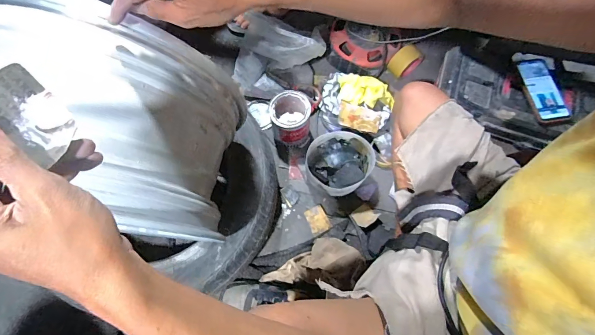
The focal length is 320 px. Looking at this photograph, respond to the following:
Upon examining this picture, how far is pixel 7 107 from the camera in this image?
21.2 centimetres

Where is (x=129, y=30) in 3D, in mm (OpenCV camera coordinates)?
(-203, -166, 383)

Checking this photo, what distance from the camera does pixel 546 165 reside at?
0.291 m

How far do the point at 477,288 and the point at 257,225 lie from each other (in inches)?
17.53

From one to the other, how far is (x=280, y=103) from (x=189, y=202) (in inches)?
19.24

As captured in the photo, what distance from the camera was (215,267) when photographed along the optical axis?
0.625 m

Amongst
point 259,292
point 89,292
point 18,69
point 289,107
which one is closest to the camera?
point 89,292

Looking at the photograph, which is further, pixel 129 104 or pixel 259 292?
pixel 259 292

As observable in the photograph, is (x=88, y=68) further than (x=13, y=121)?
Yes

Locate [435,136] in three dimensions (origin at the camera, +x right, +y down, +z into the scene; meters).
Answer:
(0.272, -0.061, 0.625)

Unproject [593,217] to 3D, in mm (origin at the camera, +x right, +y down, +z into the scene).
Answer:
(216, 37, 232)

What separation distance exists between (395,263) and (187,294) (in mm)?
343

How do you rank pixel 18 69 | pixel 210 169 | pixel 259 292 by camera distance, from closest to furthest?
pixel 18 69 → pixel 210 169 → pixel 259 292

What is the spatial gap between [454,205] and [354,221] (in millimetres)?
360

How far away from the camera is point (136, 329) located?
0.642 feet

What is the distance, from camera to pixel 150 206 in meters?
0.377

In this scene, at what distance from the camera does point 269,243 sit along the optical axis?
80.3cm

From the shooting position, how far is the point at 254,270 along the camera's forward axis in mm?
771

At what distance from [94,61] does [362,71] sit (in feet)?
2.391

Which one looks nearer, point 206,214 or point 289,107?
point 206,214

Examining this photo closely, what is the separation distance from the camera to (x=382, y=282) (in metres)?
0.471

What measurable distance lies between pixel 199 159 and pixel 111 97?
14.4 cm

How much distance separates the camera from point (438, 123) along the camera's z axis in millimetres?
629
